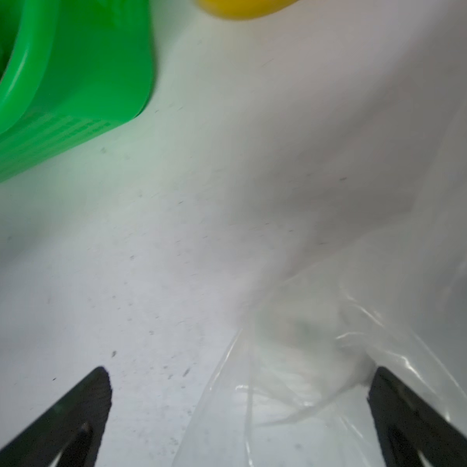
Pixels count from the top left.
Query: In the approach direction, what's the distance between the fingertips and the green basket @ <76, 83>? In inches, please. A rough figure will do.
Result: 4 in
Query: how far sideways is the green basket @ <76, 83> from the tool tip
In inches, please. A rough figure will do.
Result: 4 in to the left
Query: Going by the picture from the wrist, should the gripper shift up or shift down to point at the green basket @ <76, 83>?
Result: up
